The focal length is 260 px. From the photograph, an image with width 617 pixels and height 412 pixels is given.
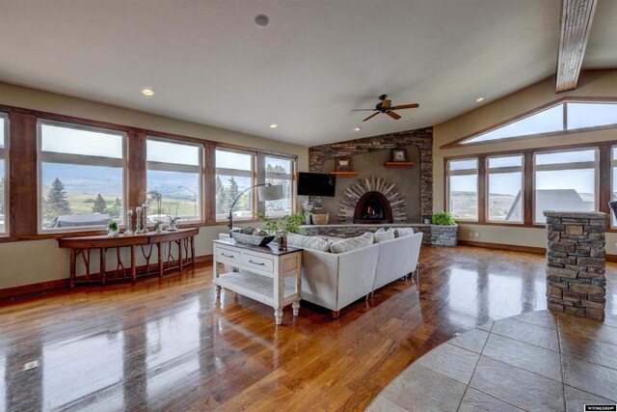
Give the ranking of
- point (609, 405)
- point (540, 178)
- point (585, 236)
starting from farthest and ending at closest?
1. point (540, 178)
2. point (585, 236)
3. point (609, 405)

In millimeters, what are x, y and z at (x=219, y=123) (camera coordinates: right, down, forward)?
(-1915, -1759, 5578)

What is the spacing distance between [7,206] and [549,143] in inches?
391

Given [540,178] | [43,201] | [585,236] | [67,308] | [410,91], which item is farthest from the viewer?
[540,178]

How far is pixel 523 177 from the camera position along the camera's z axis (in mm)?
6289

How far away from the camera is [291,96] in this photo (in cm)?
472

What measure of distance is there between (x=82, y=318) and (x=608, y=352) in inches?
192

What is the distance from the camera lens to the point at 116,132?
4438 mm

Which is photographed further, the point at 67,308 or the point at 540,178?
the point at 540,178

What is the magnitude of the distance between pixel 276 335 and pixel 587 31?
5695 millimetres

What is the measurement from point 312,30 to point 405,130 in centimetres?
520

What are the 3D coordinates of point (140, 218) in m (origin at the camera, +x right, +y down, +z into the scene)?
(-2.91, 0.22, 4.49)

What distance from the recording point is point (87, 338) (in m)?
2.45

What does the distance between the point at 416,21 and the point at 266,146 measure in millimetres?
4506

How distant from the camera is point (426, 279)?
418cm

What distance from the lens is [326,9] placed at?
109 inches

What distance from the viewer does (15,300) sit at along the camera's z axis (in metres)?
3.36

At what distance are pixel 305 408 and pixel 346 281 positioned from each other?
1412 millimetres

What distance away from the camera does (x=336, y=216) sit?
817cm

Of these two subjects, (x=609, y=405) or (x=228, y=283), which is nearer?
(x=609, y=405)

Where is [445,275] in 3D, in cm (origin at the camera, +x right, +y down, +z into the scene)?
(231, 116, 436)

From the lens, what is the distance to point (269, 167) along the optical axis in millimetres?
7121

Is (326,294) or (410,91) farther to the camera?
(410,91)
